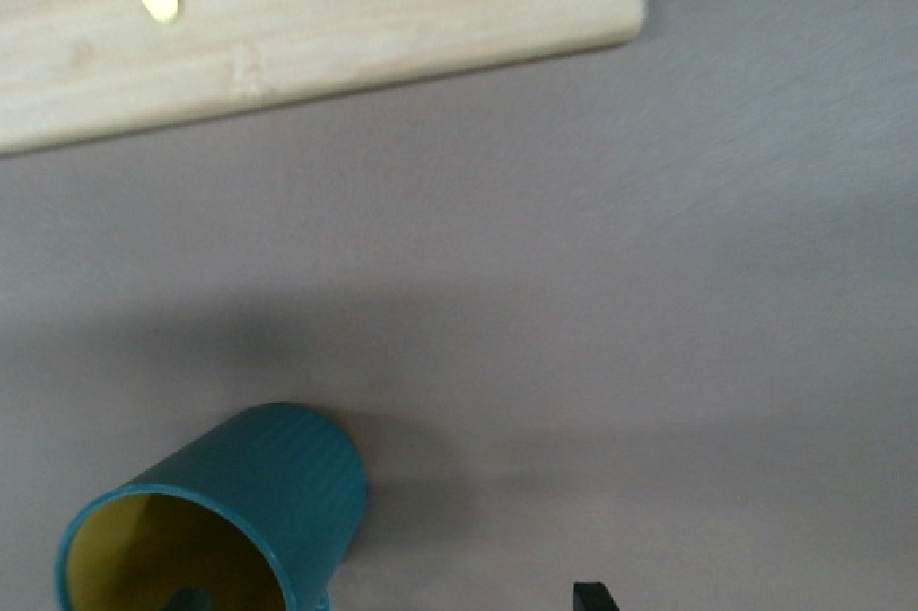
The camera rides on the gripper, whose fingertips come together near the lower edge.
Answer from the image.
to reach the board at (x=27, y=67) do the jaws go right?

no

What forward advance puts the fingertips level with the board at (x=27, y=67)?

8.8 cm

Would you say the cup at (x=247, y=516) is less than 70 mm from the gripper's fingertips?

yes

